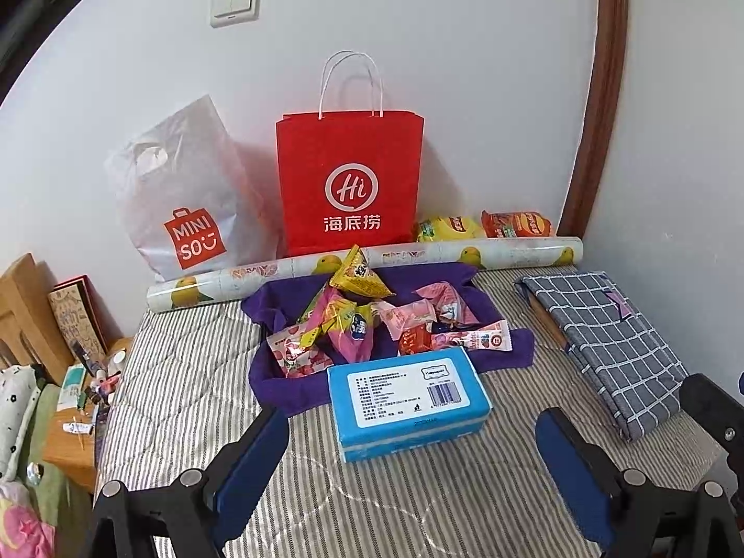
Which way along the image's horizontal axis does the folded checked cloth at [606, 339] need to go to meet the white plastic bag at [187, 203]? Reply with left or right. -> left
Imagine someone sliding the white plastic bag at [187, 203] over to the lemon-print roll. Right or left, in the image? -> right
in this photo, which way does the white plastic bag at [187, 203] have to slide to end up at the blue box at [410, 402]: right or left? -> right
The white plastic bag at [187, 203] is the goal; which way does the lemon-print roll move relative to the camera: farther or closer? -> closer
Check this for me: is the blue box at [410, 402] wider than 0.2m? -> No.
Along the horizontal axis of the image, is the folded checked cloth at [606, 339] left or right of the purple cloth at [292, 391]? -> right
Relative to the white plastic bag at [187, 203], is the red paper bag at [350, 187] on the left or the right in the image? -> right
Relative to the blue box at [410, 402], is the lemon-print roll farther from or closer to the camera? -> farther
